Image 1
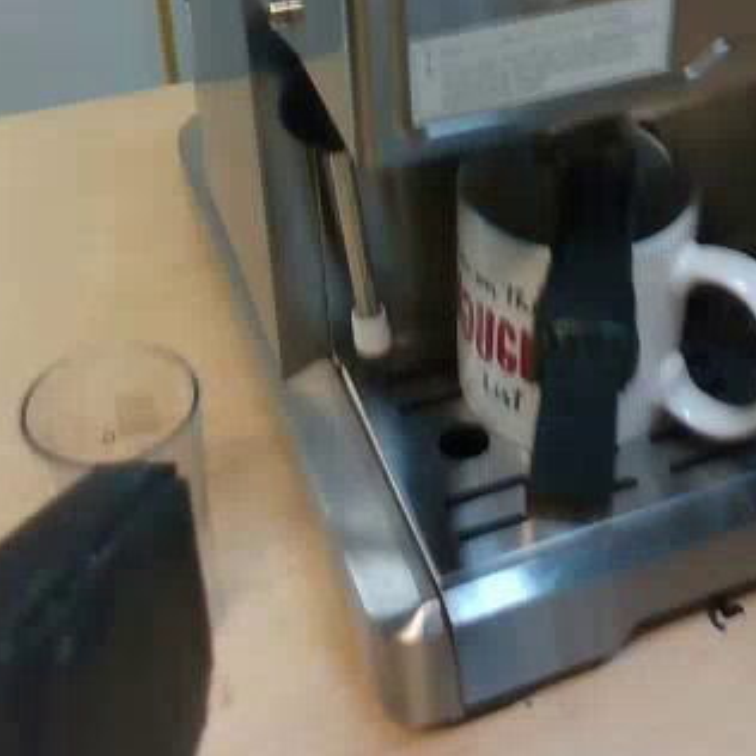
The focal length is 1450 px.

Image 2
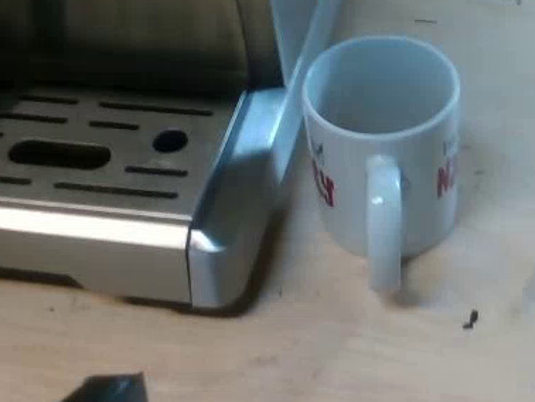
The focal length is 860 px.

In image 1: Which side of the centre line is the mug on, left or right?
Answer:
right
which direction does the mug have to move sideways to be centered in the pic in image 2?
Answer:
left
